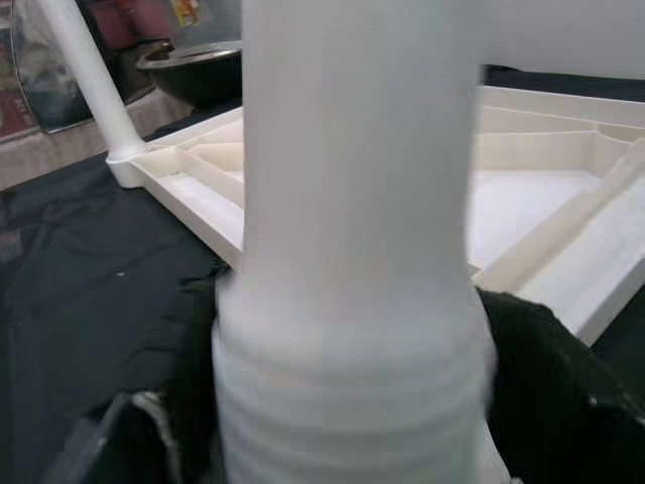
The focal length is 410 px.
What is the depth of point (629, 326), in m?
0.203
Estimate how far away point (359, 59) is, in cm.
5.2
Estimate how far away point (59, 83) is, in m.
0.809
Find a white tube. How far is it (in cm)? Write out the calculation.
Location: (73, 34)
Endpoints: (77, 81), (106, 69)
Apparent size = sqrt((106 - 77)**2 + (81 - 69)**2) = 31 px
Physical size ~ 3.2 cm
Distance = focal length * physical size / apparent size = 410 * 3.2 / 31 = 42.3 cm
